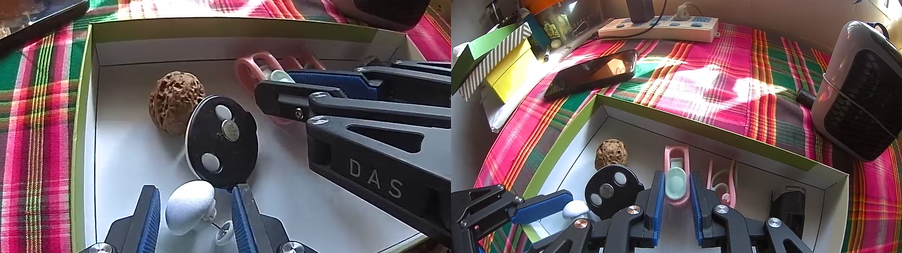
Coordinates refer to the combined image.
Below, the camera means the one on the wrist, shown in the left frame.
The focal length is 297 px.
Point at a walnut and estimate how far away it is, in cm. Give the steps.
Pixel: (174, 103)
Opposite edges: (159, 129), (188, 73)
Span in the image = √((188 - 159)² + (129 - 73)²) = 63 px
True span ≈ 3.1 cm
Depth = focal length × true span / span in the image = 297 × 3.1 / 63 = 14.6 cm
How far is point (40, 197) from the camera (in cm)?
13.0
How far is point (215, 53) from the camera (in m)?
0.18
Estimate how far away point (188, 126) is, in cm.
13.3
